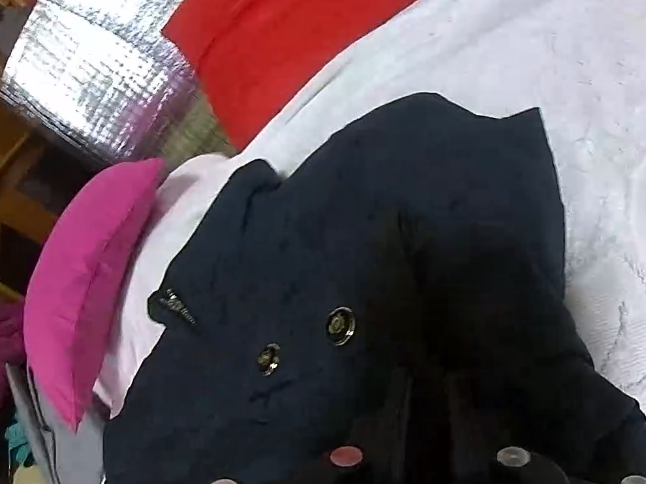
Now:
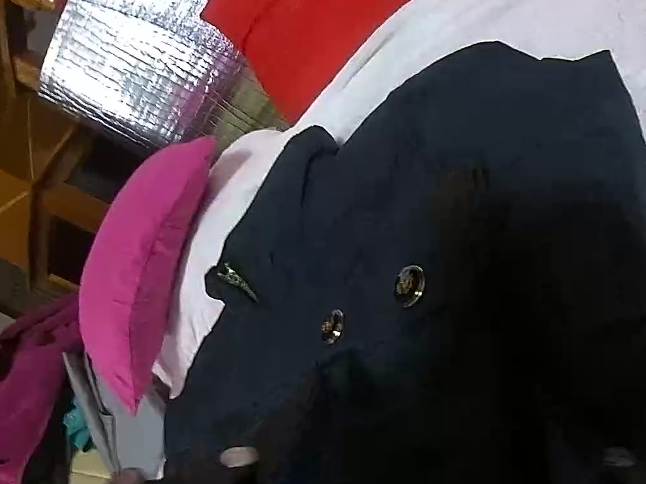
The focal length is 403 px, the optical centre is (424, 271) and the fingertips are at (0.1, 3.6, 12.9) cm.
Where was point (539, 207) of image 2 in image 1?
[453, 264]
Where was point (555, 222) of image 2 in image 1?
[466, 279]
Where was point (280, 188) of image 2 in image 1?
[223, 219]
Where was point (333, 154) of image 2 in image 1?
[274, 190]
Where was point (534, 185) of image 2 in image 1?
[451, 244]
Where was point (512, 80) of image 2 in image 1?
[445, 133]
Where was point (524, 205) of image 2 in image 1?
[444, 259]
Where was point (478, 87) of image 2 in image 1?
[414, 138]
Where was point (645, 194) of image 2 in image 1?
[553, 250]
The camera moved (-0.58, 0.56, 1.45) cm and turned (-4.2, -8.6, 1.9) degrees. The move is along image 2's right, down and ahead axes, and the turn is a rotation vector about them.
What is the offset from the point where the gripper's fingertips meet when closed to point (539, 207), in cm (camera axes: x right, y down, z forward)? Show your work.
In image 1: (453, 264)
Lens distortion: too large to triangulate
Depth by eye: about 13.7 cm
Right of the camera: about 4.1 cm
Down from the camera: about -2.3 cm
From the fingertips = (right, down, depth) - fingertips = (4.1, -2.3, 13.7) - (0.1, 3.6, 12.9) = (4.0, -5.9, 0.8) cm
If I closed now, would that point be between the fingertips? no
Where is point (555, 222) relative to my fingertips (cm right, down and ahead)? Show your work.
In image 1: (466, 279)
Lens distortion: too large to triangulate
Depth by eye: about 13.1 cm
Right of the camera: about 4.5 cm
Down from the camera: about -1.7 cm
From the fingertips = (right, down, depth) - fingertips = (4.5, -1.7, 13.1) - (0.1, 3.6, 12.9) = (4.4, -5.3, 0.2) cm
If I closed now, would that point be between the fingertips? no
